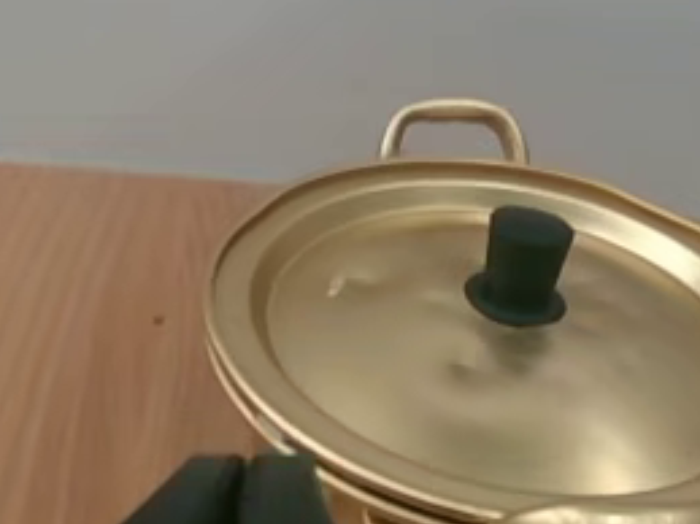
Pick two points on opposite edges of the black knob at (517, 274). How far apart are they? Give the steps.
Real span: about 3.2 cm
Endpoints: (512, 324), (526, 206)
Span in pixels = sqrt((526 - 512)^2 + (324 - 206)^2) = 119 px
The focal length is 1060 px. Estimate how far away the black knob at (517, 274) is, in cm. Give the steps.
Distance = focal length * real span / span in pixels = 1060 * 3.2 / 119 = 28.5 cm
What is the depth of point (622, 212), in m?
0.34
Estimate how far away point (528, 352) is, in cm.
26.7
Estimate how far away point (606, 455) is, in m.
0.24
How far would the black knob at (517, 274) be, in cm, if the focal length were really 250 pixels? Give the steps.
Distance = focal length * real span / span in pixels = 250 * 3.2 / 119 = 6.7 cm
